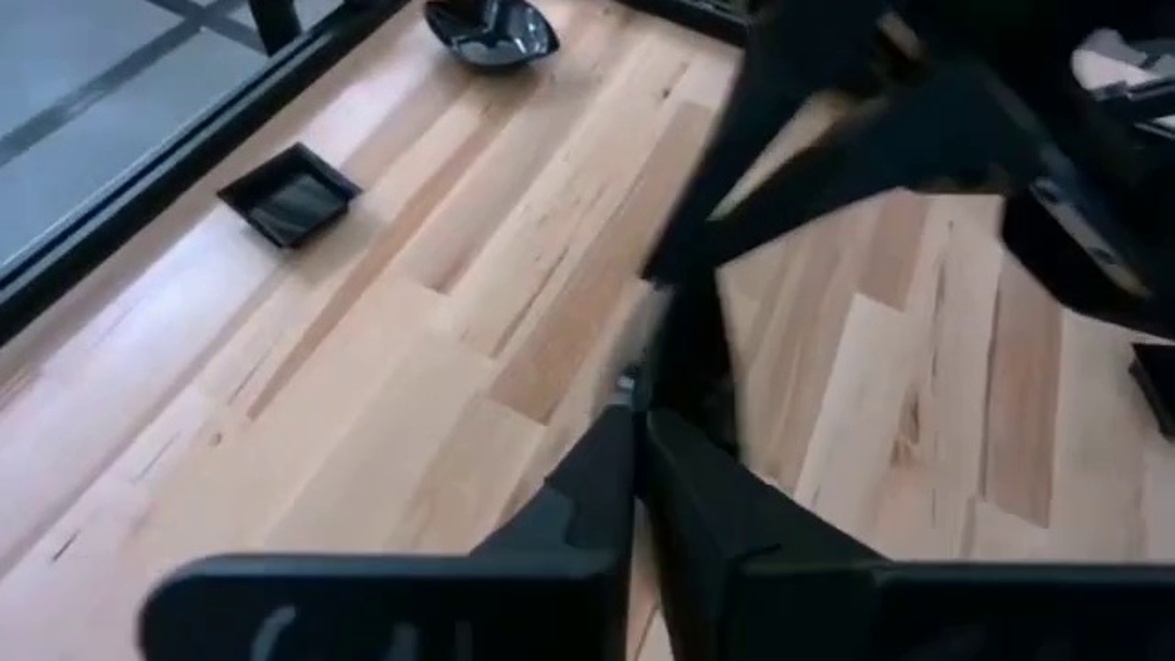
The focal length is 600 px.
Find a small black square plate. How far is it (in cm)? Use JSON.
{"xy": [290, 195], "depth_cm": 37.3}
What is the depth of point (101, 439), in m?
0.292
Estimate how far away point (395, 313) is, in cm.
34.4
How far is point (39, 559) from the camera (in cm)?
26.4
